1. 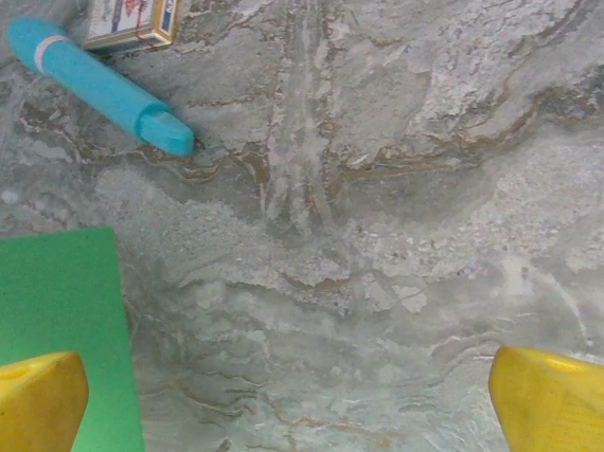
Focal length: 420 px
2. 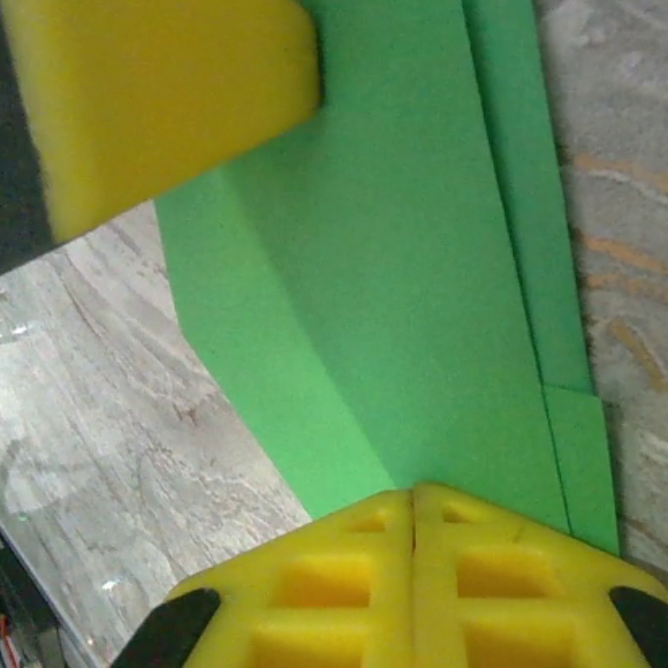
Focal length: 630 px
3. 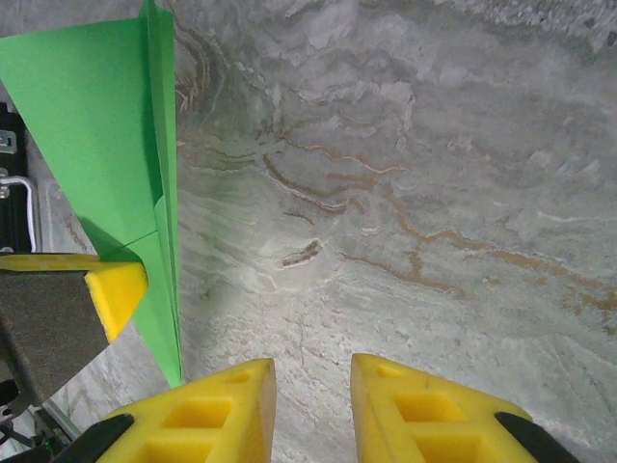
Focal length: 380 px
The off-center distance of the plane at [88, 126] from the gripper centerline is 9.6 centimetres to the left.
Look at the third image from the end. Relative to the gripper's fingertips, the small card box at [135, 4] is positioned 11.4 centimetres to the left, 8.3 centimetres up and 28.3 centimetres forward.
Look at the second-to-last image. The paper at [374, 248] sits 4.1 centimetres from the gripper's fingertips.
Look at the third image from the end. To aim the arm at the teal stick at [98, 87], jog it 13.5 centimetres to the left and 2.8 centimetres up.
